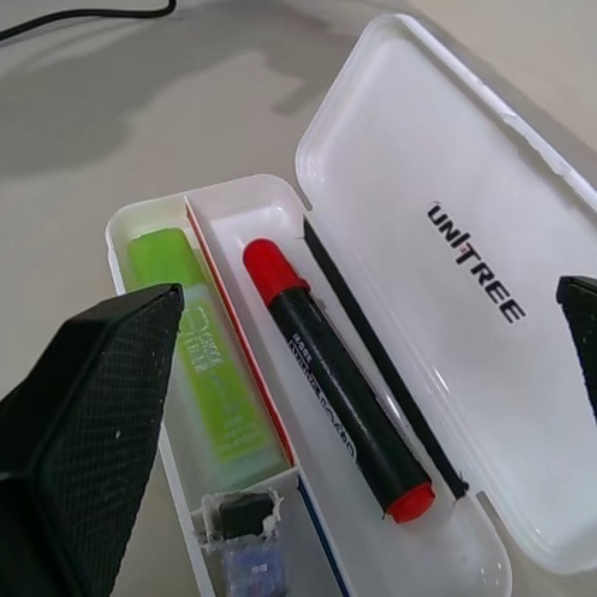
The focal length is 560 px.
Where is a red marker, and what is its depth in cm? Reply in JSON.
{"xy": [333, 382], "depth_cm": 20.2}
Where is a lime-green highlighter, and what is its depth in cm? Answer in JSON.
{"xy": [200, 358], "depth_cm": 20.4}
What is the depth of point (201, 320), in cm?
21.5
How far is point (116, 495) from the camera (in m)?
0.07
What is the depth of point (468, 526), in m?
0.19
